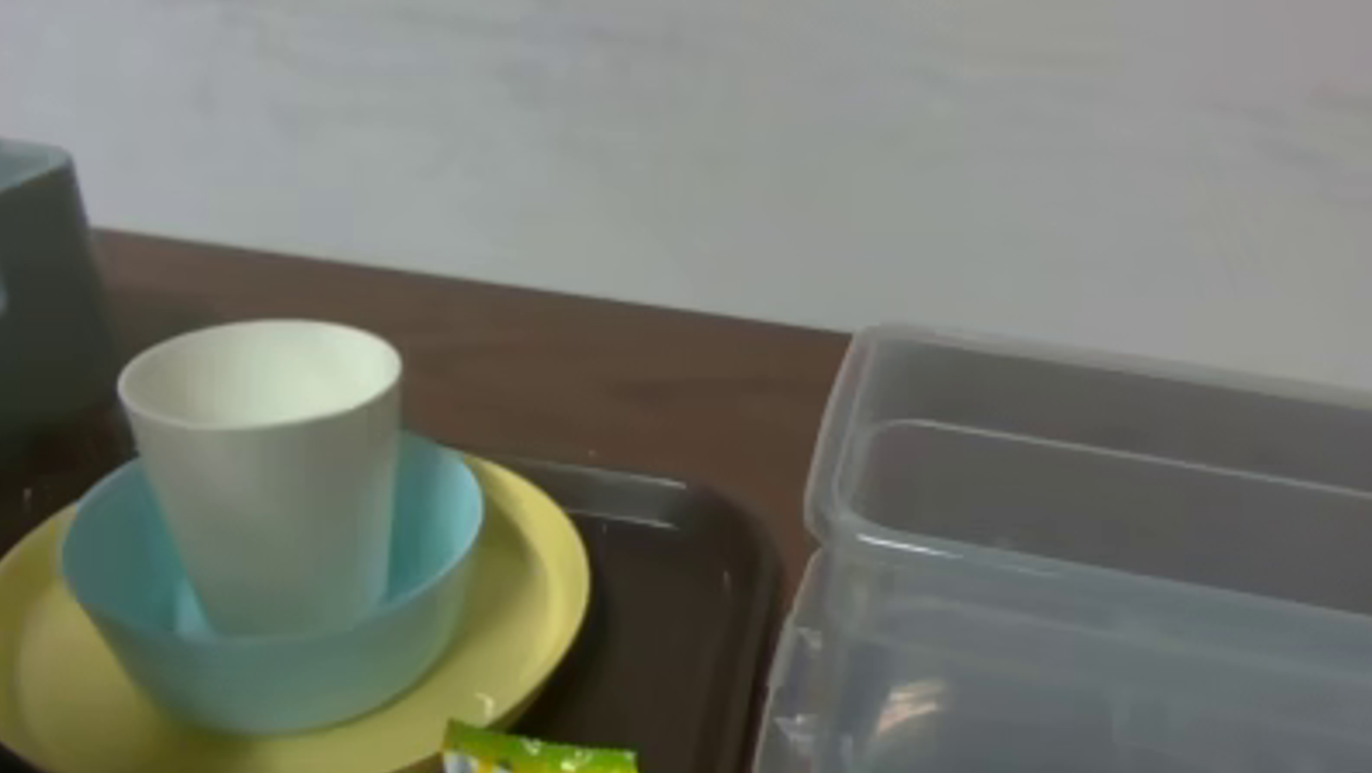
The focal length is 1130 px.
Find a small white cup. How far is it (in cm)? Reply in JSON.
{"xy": [261, 396], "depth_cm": 33.7}
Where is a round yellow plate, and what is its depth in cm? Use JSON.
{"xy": [67, 715], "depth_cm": 31.3}
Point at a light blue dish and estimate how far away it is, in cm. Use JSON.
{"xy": [244, 684], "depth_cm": 30.2}
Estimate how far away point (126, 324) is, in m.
0.553
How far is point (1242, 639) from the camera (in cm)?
25.3
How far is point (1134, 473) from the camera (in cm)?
36.4
